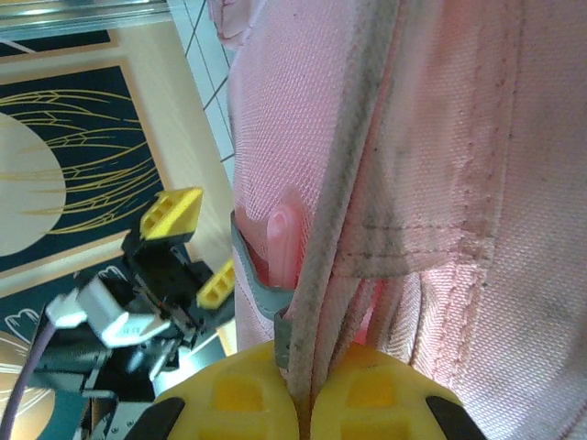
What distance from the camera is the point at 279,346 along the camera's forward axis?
0.072m

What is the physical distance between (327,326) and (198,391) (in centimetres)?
2.7

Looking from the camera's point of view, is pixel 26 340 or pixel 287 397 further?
pixel 26 340

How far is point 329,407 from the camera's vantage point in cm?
6.0

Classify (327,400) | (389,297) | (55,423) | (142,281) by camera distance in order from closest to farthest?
(327,400)
(389,297)
(142,281)
(55,423)

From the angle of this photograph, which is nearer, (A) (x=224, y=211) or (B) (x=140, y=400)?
(B) (x=140, y=400)

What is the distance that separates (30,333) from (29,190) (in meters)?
0.261

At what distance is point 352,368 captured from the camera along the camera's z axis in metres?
0.072

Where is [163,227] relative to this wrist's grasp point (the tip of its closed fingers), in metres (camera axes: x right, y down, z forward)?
(-0.115, -0.031, 0.221)

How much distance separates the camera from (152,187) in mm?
728

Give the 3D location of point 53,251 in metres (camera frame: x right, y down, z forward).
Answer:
(-0.444, 0.052, 0.666)

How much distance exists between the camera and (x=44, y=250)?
25.98 inches

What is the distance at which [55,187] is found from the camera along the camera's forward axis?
66.3 cm

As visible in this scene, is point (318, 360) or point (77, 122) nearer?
point (318, 360)

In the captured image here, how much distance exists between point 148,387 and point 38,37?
0.652 metres

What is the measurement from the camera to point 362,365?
73 mm

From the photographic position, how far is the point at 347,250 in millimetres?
72

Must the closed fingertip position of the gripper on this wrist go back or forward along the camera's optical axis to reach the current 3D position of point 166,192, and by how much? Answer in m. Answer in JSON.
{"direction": "forward", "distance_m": 0.223}

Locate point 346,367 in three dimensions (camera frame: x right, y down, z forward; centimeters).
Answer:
(1.1, 2.9, 7.3)

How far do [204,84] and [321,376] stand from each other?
0.630 metres

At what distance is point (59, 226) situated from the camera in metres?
0.668

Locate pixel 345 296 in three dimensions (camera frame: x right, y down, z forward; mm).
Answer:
(10, 14, 72)

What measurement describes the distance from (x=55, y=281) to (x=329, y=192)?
760 mm

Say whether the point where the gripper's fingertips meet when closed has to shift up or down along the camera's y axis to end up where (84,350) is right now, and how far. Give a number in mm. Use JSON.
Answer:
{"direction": "down", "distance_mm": 77}

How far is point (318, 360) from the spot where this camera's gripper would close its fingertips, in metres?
0.021

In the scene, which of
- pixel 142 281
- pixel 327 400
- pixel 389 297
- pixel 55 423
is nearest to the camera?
pixel 327 400

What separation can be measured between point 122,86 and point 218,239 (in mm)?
357
